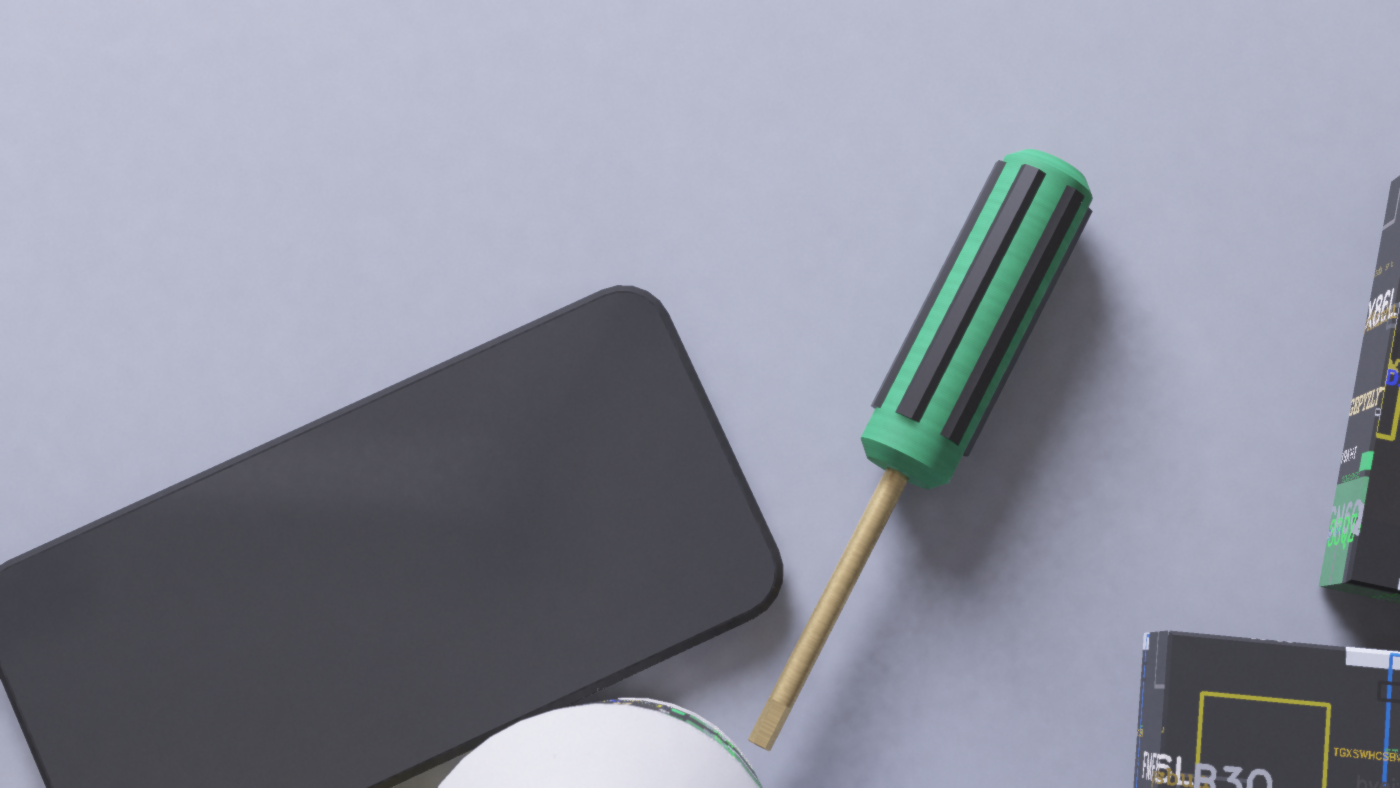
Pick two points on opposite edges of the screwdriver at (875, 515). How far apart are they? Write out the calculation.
Physical size ≈ 13.7 cm
Opposite edges: (759, 746), (1057, 158)
Size in the image = √((1057 - 759)² + (746 - 158)²) = 659 px
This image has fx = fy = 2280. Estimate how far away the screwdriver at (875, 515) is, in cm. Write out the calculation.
Depth = focal length · physical size / size in the image = 2280 · 13.7 / 659 = 47.4 cm
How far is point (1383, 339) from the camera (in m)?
0.475
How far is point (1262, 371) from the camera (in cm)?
49.2
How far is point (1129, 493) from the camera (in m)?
0.489
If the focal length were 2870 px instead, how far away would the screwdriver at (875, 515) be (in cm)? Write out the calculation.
Depth = focal length · physical size / size in the image = 2870 · 13.7 / 659 = 59.7 cm
